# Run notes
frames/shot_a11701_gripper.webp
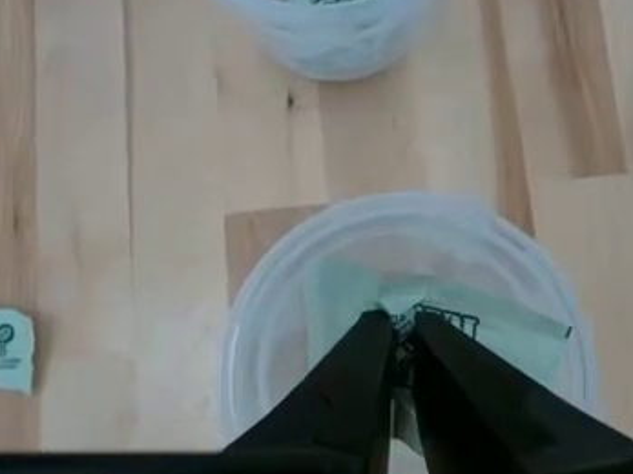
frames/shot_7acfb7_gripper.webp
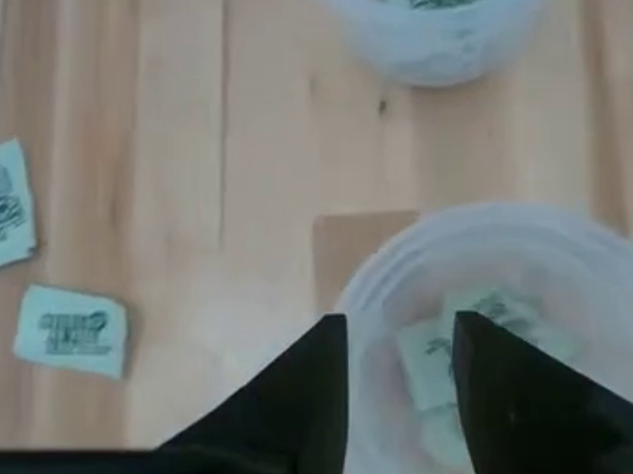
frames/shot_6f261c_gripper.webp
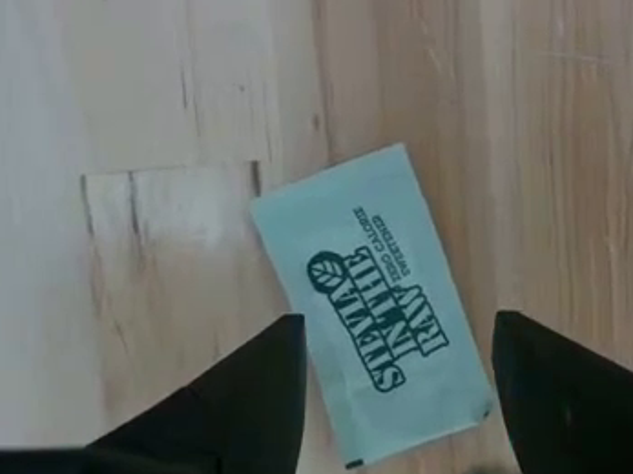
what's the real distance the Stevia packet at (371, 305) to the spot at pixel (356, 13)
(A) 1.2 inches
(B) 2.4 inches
B
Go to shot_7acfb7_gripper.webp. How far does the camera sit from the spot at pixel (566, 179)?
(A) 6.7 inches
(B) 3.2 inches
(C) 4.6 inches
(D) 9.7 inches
D
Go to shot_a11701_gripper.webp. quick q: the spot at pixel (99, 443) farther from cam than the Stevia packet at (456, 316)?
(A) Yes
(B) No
A
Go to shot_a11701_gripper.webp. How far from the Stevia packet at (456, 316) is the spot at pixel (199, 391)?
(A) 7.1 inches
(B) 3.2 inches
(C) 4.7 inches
A
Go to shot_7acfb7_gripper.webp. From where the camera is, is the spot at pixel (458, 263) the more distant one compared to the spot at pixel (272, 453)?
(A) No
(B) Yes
B
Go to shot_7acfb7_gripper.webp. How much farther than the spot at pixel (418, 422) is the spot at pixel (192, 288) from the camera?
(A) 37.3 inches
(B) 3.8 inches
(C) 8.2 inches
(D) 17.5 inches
B
